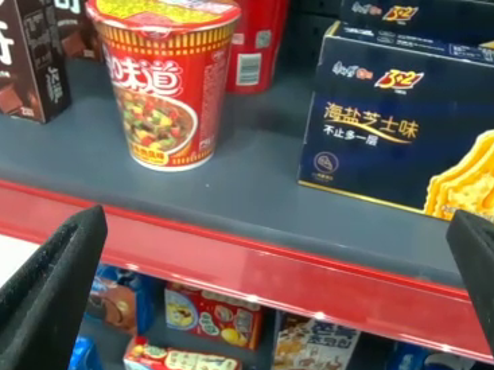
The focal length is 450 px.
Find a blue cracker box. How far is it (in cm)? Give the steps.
Location: (455, 127)
Edge pixels: (444, 219), (477, 47)
Size in pixels = √((477 - 444)² + (219 - 47)²) = 175 px
True size ≈ 10.7 cm
Distance from the camera = focal length · true size / size in pixels = 450 · 10.7 / 175 = 27.5 cm
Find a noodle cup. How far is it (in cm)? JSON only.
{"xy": [166, 35], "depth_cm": 25.1}
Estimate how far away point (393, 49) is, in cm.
24.8
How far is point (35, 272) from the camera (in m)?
0.10
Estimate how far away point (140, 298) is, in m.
0.62
